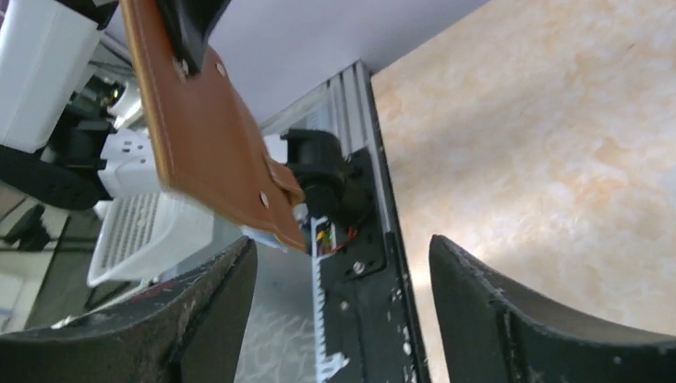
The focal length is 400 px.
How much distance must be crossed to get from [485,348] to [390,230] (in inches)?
16.92

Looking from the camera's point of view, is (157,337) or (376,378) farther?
(376,378)

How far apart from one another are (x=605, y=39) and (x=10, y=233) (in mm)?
4421

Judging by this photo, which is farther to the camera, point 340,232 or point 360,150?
point 360,150

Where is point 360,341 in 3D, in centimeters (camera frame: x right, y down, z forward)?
(2.7, 17.6, 46.6)

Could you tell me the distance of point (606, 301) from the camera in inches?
13.29

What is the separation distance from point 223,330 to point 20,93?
1.134ft

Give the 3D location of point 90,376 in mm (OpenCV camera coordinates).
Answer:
(-34, 25, 55)

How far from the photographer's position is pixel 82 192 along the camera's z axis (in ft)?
1.364

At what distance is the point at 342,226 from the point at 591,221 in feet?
0.975

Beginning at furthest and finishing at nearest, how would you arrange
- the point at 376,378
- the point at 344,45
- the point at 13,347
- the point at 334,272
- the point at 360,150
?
1. the point at 344,45
2. the point at 360,150
3. the point at 334,272
4. the point at 376,378
5. the point at 13,347

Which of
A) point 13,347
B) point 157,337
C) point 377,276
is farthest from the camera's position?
point 377,276

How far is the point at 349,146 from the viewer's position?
631 millimetres

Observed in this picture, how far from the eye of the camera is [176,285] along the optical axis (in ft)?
0.314

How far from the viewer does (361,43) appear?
0.702 meters

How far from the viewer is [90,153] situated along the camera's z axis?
40.8cm

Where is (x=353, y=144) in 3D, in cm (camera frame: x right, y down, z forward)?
(2.5, -7.5, 63.4)

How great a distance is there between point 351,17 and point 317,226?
0.352m

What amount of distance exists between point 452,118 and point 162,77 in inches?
18.37

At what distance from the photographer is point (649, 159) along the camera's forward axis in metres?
0.364

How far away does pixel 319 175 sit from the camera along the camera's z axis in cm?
45.5

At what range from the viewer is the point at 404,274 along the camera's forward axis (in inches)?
18.81

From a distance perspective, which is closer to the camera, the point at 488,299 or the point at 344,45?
the point at 488,299
